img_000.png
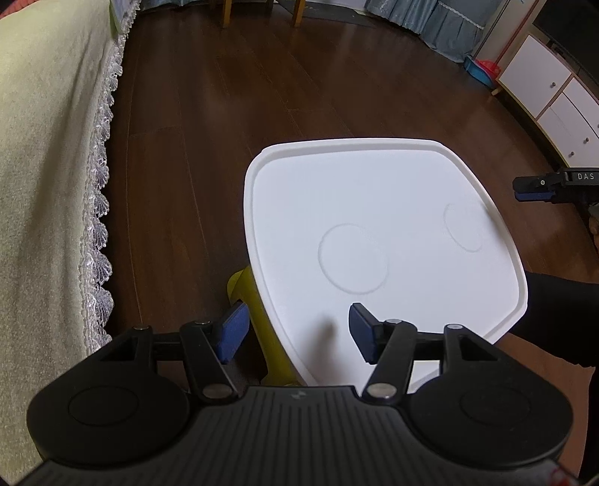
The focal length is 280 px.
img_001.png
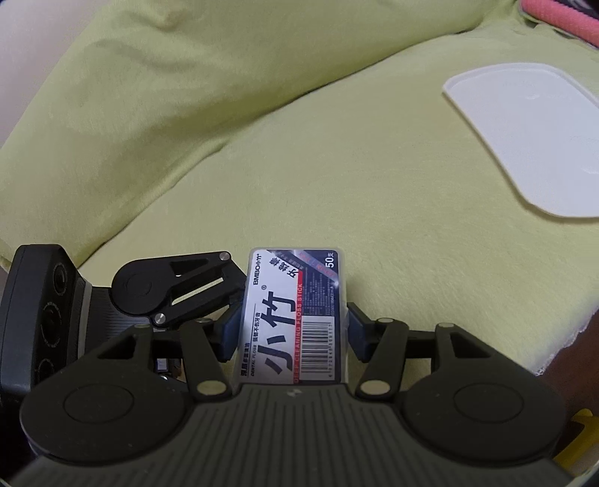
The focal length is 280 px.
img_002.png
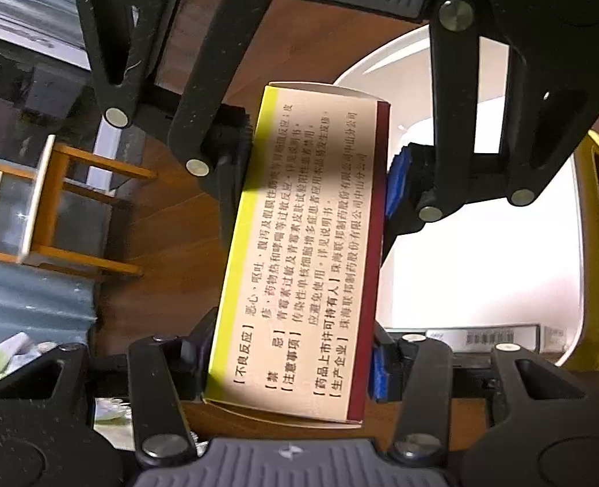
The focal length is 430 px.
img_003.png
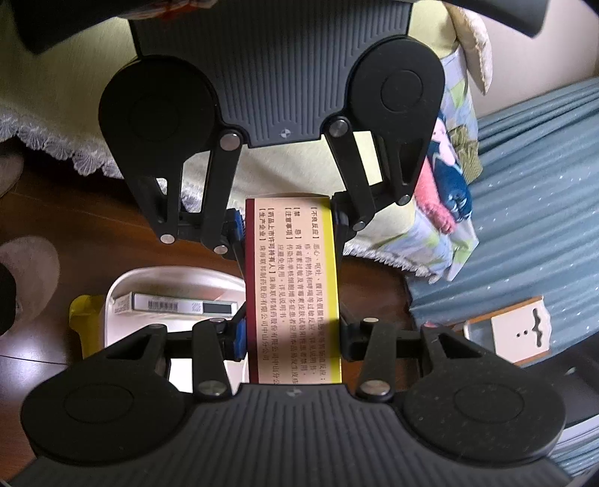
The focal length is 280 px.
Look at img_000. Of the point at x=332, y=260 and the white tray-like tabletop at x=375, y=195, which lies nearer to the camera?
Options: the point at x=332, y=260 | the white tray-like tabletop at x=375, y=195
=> the point at x=332, y=260
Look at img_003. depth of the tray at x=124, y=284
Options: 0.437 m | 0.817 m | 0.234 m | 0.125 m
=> 0.234 m
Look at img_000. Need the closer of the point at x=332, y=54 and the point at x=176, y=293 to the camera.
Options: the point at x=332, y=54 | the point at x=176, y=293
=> the point at x=176, y=293
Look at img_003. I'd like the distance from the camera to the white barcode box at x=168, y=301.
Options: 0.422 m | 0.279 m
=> 0.279 m
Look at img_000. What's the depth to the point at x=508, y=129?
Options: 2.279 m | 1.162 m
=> 1.162 m
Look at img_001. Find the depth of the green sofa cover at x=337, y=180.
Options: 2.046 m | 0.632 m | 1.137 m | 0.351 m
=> 0.351 m
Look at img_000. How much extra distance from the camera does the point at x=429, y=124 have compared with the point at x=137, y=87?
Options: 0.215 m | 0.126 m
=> 0.215 m
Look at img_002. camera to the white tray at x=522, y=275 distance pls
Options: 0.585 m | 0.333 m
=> 0.333 m
